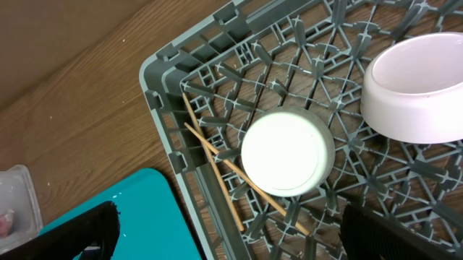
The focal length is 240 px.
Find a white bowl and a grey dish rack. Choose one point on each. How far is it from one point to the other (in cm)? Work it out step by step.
White bowl: pixel (412, 91), depth ≈ 20.8 cm
Grey dish rack: pixel (277, 53), depth ≈ 35.8 cm
Gap across the image ≈ 12.2 cm
Depth gap = 35.8 - 20.8 = 15.0 cm
Straight-line distance = √(gap across the image² + depth gap²) = √(12.2² + 15.0²) = 19.3 cm
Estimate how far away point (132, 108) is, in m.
0.469
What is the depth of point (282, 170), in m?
0.263
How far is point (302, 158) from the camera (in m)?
0.257
